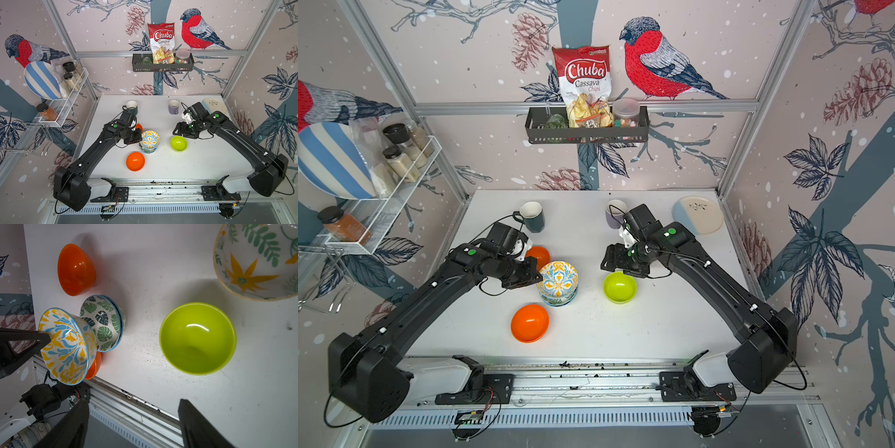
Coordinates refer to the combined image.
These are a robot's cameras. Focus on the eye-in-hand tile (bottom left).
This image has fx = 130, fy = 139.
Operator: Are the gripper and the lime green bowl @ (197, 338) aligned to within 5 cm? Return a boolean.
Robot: false
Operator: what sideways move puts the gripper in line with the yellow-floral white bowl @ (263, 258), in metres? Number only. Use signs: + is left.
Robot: -0.193
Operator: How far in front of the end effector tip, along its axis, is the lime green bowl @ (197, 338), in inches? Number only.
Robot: 5.9
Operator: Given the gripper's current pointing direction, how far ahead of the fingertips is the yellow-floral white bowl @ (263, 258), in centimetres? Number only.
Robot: 15.3
